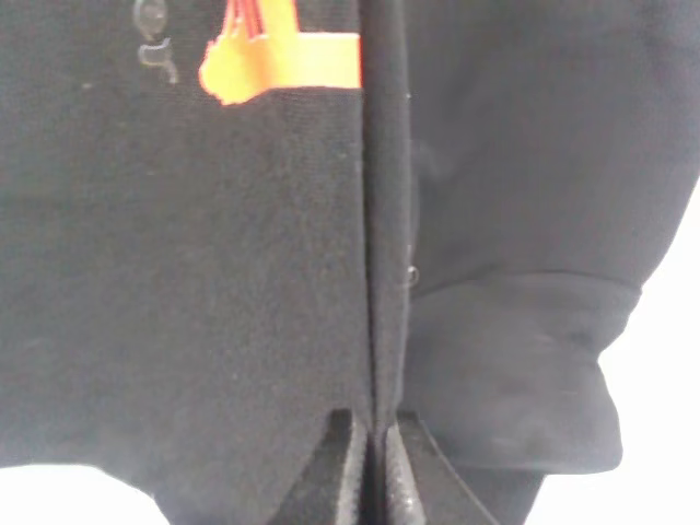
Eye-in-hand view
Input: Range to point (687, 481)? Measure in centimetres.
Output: 34.7 centimetres
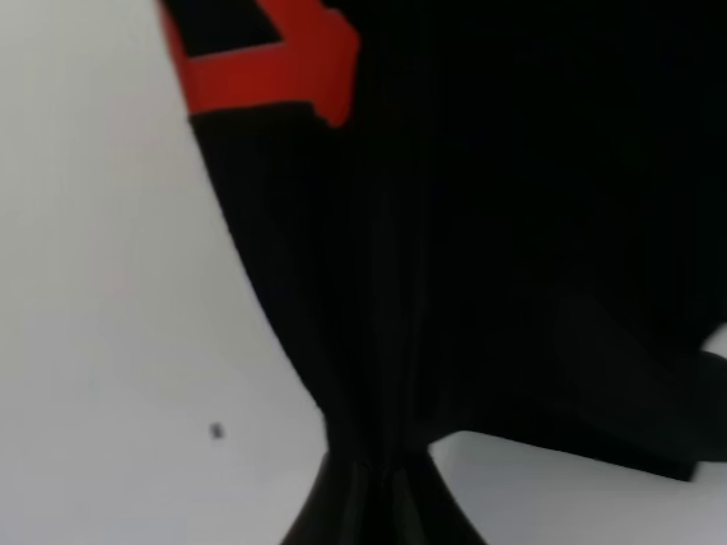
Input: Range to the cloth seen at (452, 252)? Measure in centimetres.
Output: 26.9 centimetres
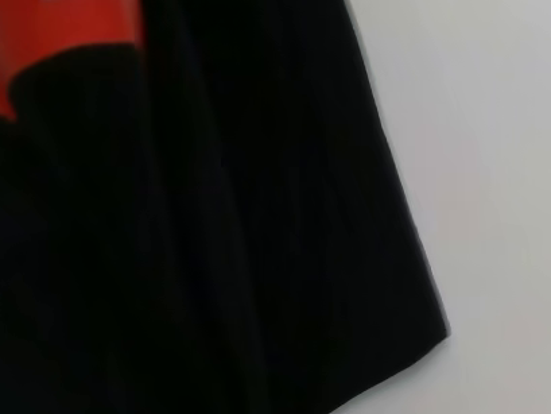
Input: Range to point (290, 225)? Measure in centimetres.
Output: 25.6 centimetres
